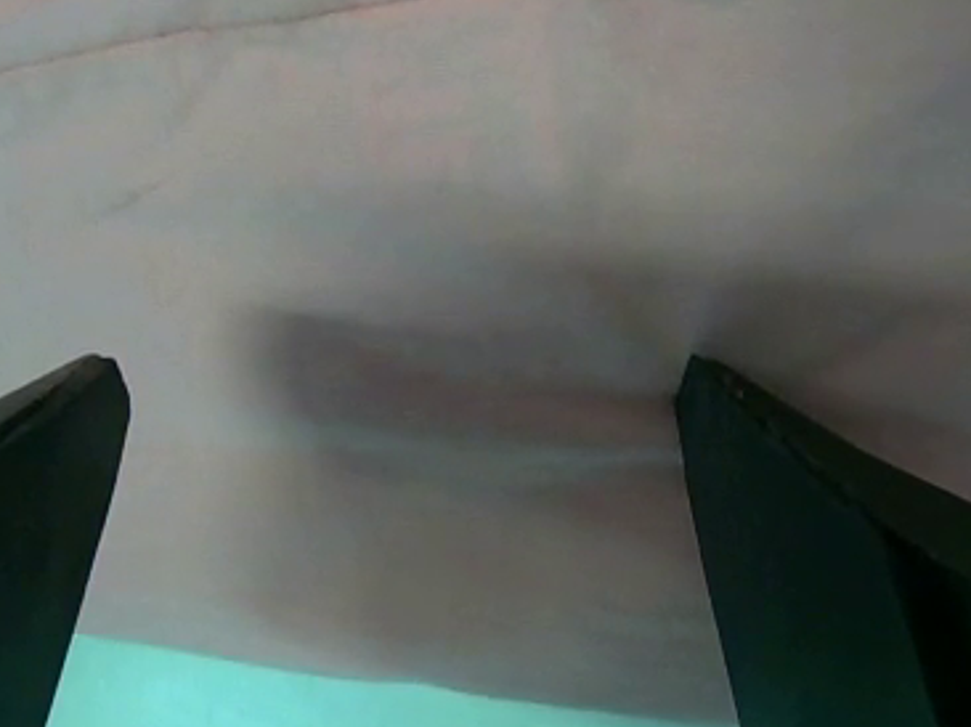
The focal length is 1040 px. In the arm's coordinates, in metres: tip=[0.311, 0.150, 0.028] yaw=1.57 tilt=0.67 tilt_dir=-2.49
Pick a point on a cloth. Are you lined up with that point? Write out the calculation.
Cloth: at (396, 33)
Going straight down, the gripper lands at: (451, 339)
Gap right in the picture ≈ -0.009 m
Gap up in the picture ≈ 0.047 m
Picture right, in the arm's axes = (cos(yaw), sin(yaw)) = (cos(1.57), sin(1.57)) = (0.001, 1.000)
Picture up, in the arm's axes = (-sin(yaw), cos(yaw)) = (-1.000, 0.001)
Move = gap right × picture right + gap up × picture up = -0.009 × (0.001, 1.000) + 0.047 × (-1.000, 0.001) = (-0.047, -0.009) m
Goal = tip + move = (0.311, 0.150) + (-0.047, -0.009) = (0.264, 0.141) m
Length of the move = √((-0.047)² + (-0.009)²) = 0.048 m
Lined up (within 0.02 m)? 0.048 ≥ 0.02, so no
